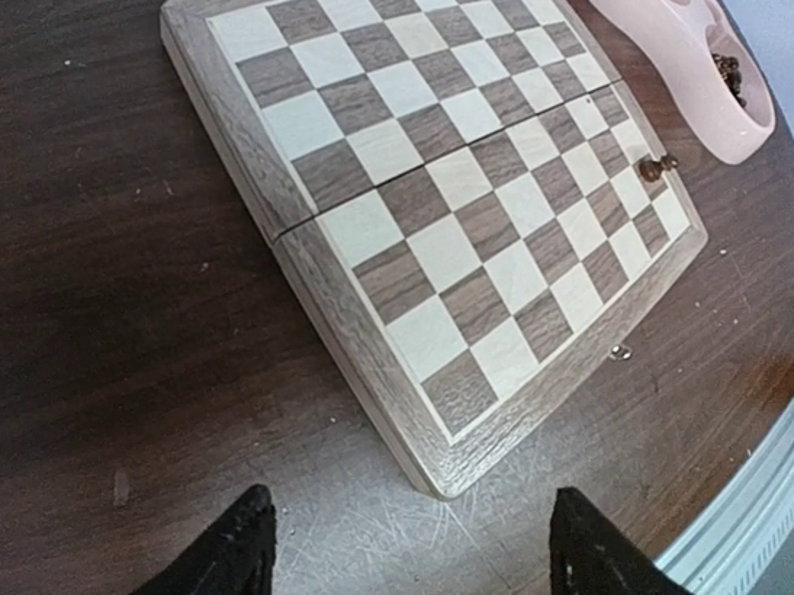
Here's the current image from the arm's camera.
Question: How far ahead of the fingertips, in the direction they point, is the board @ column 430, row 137?
a: 8 centimeters b: 30 centimeters c: 19 centimeters d: 12 centimeters
Answer: c

Question: You're looking through the wrist camera. How would you move to aim straight at the board?
a: right 1 centimeter; down 4 centimeters b: right 1 centimeter; up 4 centimeters
Answer: b

